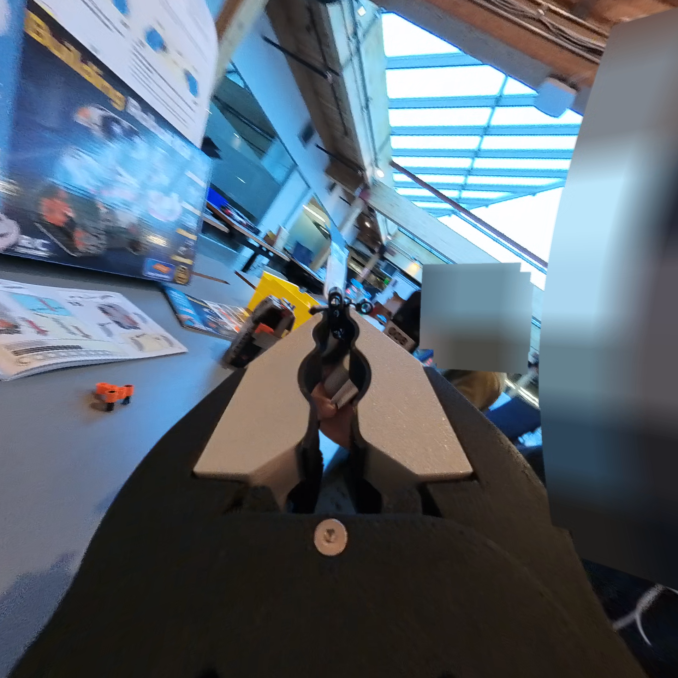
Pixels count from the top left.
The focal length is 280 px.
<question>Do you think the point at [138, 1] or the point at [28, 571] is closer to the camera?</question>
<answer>the point at [28, 571]</answer>
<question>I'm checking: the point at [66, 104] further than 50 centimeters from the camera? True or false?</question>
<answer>false</answer>
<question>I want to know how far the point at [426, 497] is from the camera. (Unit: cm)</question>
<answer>6.0 centimeters</answer>
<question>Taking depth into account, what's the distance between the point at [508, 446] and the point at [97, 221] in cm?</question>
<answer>45.7 centimeters</answer>
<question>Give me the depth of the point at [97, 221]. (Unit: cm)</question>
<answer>34.0 centimeters</answer>
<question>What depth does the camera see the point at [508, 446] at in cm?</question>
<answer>7.0 centimeters</answer>
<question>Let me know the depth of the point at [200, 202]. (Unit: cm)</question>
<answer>48.8 centimeters</answer>
